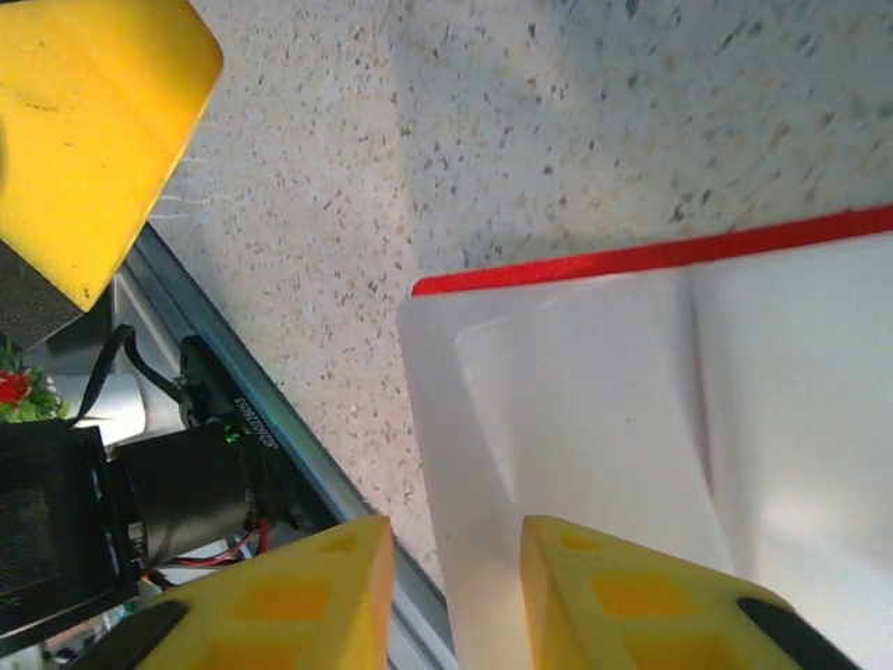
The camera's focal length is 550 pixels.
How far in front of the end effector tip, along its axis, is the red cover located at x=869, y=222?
2.5 cm from the fingertips.

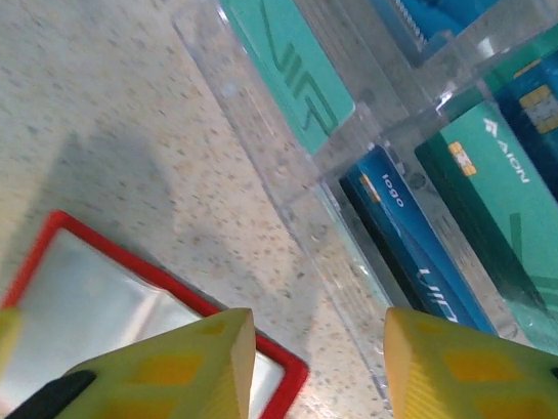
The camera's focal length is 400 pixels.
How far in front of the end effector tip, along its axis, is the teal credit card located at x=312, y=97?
7.7 cm from the fingertips.

